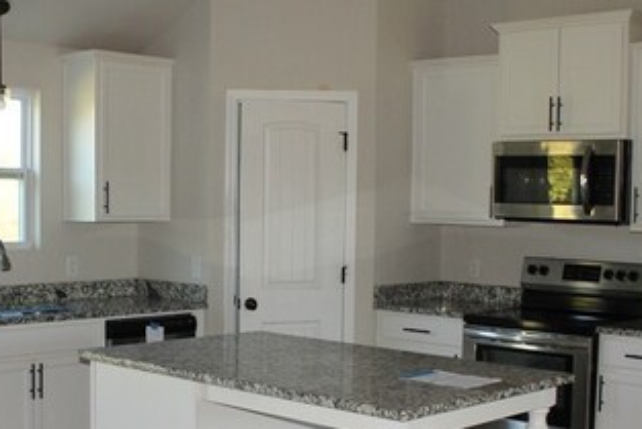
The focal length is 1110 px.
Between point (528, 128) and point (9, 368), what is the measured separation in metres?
2.88

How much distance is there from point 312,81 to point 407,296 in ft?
4.37

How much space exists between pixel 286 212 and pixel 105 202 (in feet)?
3.23

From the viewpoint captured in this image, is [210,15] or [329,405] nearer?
[329,405]

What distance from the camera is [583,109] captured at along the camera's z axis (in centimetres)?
562

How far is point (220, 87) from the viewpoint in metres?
6.10

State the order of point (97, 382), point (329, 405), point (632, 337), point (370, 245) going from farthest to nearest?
1. point (370, 245)
2. point (632, 337)
3. point (97, 382)
4. point (329, 405)

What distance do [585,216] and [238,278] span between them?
1.87 metres

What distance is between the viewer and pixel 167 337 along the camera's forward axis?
5.95 m

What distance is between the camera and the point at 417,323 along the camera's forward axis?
19.9 feet

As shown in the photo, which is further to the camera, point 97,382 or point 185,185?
point 185,185

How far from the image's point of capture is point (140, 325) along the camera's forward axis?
231 inches

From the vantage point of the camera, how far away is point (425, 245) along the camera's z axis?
21.5 feet

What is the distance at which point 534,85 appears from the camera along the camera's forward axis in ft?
19.0

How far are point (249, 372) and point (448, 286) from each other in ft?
9.99

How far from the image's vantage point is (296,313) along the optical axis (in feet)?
20.0

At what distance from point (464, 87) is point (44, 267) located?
2536 millimetres

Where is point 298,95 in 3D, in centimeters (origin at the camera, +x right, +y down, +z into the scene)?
(-12, -64, 611)

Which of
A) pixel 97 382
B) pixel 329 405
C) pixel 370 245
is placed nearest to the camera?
pixel 329 405

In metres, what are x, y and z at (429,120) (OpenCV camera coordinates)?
(0.61, -0.53, 6.34)

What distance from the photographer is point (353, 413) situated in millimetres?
3299

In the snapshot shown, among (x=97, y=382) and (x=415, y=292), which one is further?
(x=415, y=292)

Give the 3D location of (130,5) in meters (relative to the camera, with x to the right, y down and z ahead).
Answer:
(-1.02, -1.12, 6.05)
